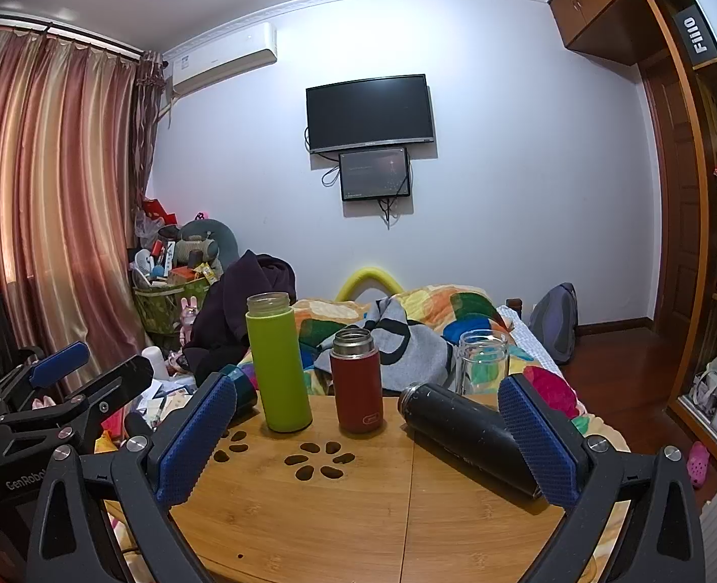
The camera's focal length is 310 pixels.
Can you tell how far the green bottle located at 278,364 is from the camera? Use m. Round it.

~0.4 m

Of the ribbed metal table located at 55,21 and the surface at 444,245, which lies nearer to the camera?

Ribbed metal table not visible

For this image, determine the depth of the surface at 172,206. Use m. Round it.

~2.0 m

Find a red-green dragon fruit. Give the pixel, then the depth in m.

Red-green dragon fruit not visible

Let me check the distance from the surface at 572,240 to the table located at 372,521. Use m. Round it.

~2.0 m

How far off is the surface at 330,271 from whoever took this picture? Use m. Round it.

~2.0 m

